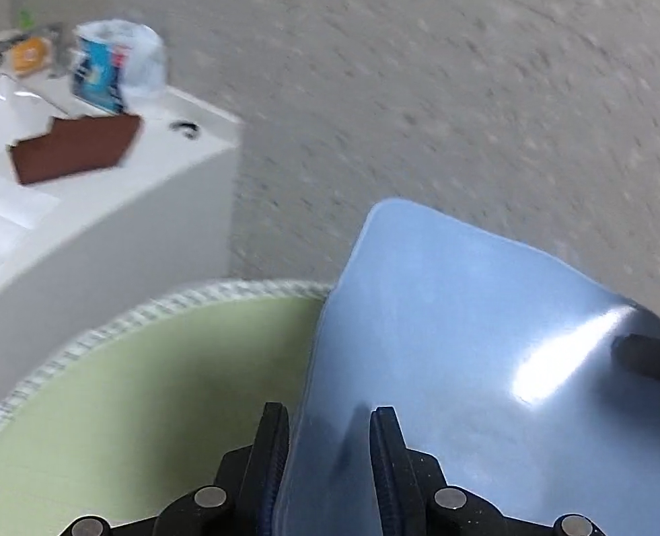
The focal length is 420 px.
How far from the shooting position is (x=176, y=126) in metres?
0.625

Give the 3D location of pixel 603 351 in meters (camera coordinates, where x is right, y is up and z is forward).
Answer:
(0.162, -0.045, 0.203)

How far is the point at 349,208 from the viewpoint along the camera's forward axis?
1.918 ft

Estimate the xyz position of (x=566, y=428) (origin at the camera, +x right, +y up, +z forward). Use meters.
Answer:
(0.128, -0.083, 0.185)

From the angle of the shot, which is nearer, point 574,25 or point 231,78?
point 574,25

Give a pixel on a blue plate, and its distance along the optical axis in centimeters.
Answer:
(469, 380), 19.1 centimeters

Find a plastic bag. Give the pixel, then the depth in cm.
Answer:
(126, 57), 56.8 cm

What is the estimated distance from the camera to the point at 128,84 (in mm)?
605

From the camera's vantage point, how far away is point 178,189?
0.558m

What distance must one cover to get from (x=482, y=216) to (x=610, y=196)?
158 millimetres

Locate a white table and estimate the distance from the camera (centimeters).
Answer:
[72,239], 43.6 centimeters

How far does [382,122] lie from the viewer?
0.480 meters

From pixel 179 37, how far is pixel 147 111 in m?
0.140

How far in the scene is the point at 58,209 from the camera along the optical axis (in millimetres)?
458

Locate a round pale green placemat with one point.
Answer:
(113, 447)

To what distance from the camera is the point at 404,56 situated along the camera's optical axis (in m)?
0.416

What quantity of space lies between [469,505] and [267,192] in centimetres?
63.5

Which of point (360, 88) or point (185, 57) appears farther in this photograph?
point (185, 57)

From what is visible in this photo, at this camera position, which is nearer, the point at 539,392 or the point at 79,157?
the point at 539,392

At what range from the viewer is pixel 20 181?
0.481 m

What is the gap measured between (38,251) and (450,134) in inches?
19.74
